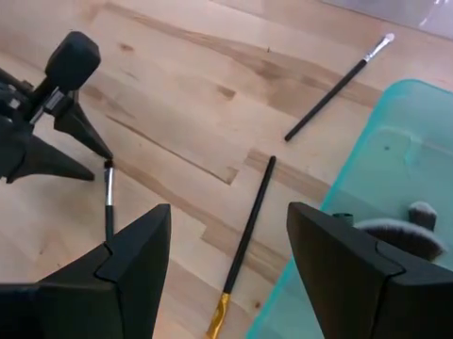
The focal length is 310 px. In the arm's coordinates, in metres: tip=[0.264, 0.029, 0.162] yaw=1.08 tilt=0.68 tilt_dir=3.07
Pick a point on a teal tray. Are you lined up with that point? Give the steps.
Teal tray: at (429, 155)
Going straight down, the gripper lands at: (280, 235)
Error right in the image ≈ 0.126 m
Error up in the image ≈ 0.065 m
Image right, in the arm's axes = (cos(yaw), sin(yaw)) = (cos(1.08), sin(1.08)) = (0.471, 0.882)
Image up, in the arm's axes = (-sin(yaw), cos(yaw)) = (-0.882, 0.471)
Move = error right × image right + error up × image up = 0.126 × (0.471, 0.882) + 0.065 × (-0.882, 0.471) = (0.002, 0.142) m
Target = tip + move = (0.264, 0.029) + (0.002, 0.142) = (0.266, 0.171) m
Distance to move = √(0.002² + 0.142²) = 0.142 m
Lined up (within 0.02 m)? 0.142 ≥ 0.02, so no
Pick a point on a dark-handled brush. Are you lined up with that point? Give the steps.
Dark-handled brush: at (239, 258)
Going straight down, the gripper lands at: (280, 235)
Error right in the image ≈ -0.036 m
Error up in the image ≈ -0.020 m
Image right, in the arm's axes = (cos(yaw), sin(yaw)) = (cos(1.08), sin(1.08)) = (0.471, 0.882)
Image up, in the arm's axes = (-sin(yaw), cos(yaw)) = (-0.882, 0.471)
Move = error right × image right + error up × image up = -0.036 × (0.471, 0.882) + (-0.020) × (-0.882, 0.471) = (0.001, -0.041) m
Target = tip + move = (0.264, 0.029) + (0.001, -0.041) = (0.265, -0.012) m
Distance to move = √(0.001² + (-0.041)²) = 0.041 m
Lined up (within 0.02 m)? 0.041 ≥ 0.02, so no
